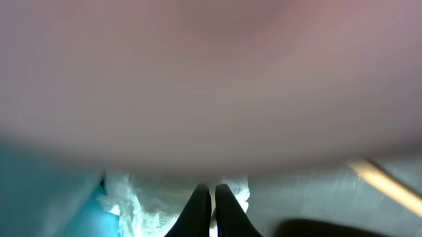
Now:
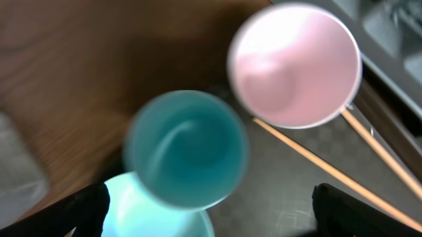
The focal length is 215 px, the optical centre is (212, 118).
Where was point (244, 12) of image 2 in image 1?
out of view
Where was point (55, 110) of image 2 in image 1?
out of view
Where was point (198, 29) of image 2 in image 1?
out of view
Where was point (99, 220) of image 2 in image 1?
on the gripper
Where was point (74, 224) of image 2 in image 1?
on the gripper
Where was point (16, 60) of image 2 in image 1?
out of view
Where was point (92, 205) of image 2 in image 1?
on the gripper
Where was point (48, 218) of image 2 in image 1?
on the gripper
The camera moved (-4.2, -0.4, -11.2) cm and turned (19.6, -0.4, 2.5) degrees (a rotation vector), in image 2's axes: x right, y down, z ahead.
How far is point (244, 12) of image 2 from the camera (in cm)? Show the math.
Match in image 1: out of view, so can't triangulate
Depth ≈ 21.4 cm
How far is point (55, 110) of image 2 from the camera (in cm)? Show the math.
Match in image 1: out of view, so can't triangulate
Depth ≈ 23.4 cm
